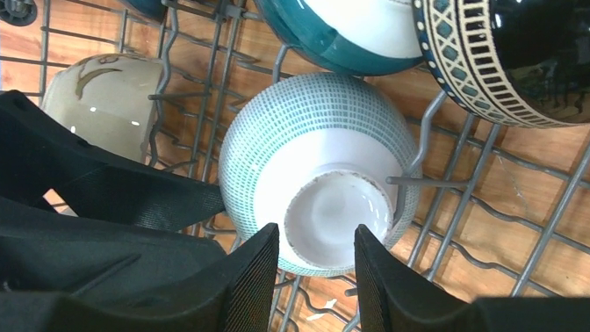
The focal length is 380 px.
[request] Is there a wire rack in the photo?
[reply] Yes, there is a wire rack.
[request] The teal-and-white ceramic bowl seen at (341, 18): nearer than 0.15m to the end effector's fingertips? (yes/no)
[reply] Yes
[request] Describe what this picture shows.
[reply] A close-up view past black gripper fingers shows an upside-down bowl and other dishes resting in a wire rack.
